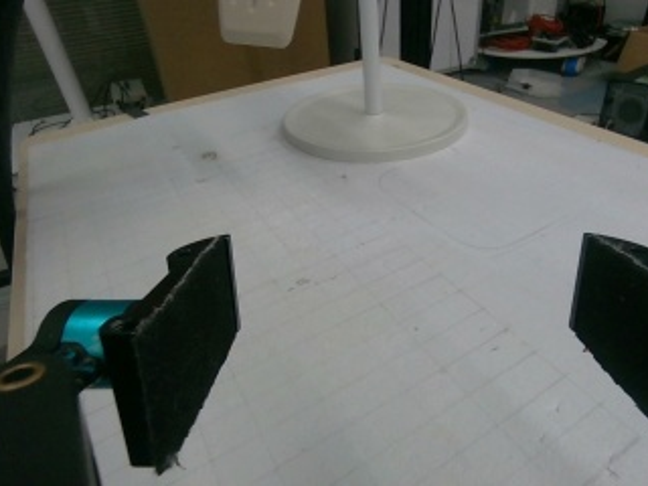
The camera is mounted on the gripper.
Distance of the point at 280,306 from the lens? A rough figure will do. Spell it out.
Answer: Eleven inches
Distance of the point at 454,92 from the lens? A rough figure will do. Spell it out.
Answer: Twenty-two inches
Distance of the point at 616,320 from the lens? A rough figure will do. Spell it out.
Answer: Three inches
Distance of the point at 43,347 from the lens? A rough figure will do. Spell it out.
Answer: Three inches
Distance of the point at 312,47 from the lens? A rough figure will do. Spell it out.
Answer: Seventy-eight inches
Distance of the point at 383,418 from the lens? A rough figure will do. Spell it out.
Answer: Eight inches
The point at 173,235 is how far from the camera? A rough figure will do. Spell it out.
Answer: Fourteen inches
